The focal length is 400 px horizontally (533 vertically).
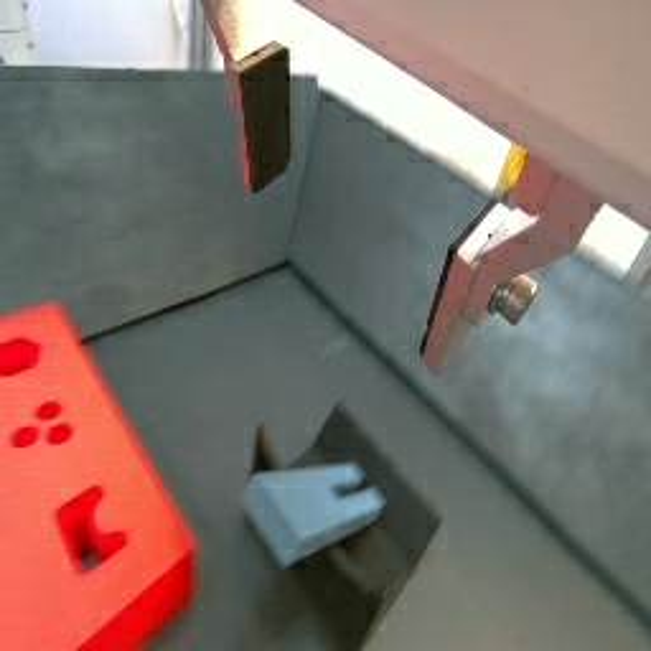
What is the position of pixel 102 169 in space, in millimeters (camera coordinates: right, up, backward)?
(-227, 126, -418)

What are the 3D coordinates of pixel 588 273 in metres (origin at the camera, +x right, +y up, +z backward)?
(0.296, 0.045, -0.431)

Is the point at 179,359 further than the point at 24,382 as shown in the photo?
Yes

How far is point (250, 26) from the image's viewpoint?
0.407 ft

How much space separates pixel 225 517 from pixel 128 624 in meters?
0.098

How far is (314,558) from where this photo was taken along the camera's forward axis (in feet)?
0.905

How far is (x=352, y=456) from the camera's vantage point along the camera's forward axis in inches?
14.24

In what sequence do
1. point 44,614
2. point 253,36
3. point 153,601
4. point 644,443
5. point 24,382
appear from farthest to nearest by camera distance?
point 644,443, point 24,382, point 153,601, point 44,614, point 253,36

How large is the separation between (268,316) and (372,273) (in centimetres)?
14.1

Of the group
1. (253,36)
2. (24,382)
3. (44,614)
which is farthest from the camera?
(24,382)

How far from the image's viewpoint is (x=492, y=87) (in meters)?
0.066

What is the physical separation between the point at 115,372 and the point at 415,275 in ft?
1.143

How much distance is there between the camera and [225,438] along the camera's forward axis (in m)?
0.370

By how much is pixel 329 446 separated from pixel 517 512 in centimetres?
19.7

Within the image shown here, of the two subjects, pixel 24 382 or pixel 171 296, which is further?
pixel 171 296

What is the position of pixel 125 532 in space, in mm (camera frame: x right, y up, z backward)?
(-120, -96, -247)

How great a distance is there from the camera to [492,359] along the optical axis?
0.442 m

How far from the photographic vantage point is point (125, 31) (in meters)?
0.860

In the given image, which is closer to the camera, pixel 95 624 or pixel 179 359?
pixel 95 624

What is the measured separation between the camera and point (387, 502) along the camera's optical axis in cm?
34.1

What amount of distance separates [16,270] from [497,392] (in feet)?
1.597

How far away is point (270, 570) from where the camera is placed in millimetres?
305

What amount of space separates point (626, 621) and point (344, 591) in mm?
272
